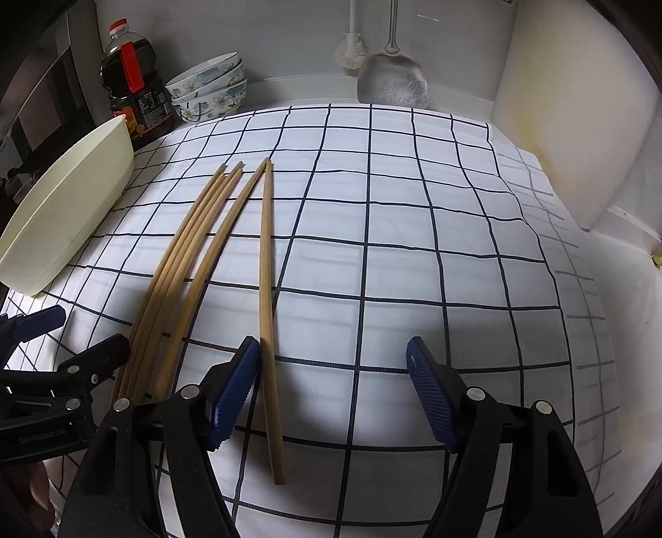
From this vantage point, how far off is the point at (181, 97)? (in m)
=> 0.225 metres
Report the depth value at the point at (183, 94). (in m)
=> 0.222 metres
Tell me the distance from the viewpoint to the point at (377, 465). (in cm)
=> 9.1 centimetres
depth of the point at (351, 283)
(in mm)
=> 144 millimetres
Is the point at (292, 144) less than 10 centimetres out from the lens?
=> no
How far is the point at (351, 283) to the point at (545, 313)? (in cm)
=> 13.3 centimetres
